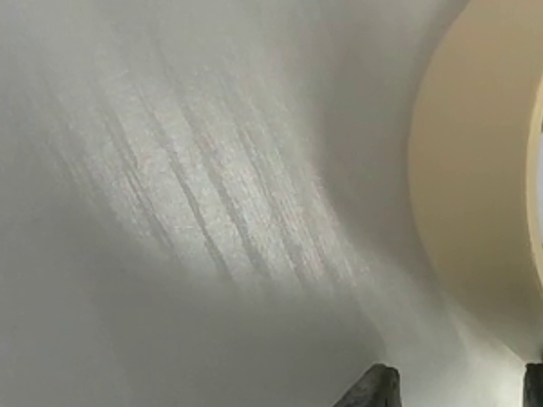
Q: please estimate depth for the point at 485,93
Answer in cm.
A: approximately 11.4cm
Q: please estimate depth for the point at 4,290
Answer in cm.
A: approximately 12.4cm
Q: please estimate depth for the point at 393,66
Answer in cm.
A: approximately 14.2cm
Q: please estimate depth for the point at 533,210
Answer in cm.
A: approximately 10.5cm
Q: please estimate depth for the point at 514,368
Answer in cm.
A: approximately 15.7cm
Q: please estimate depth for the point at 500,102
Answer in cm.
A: approximately 11.1cm
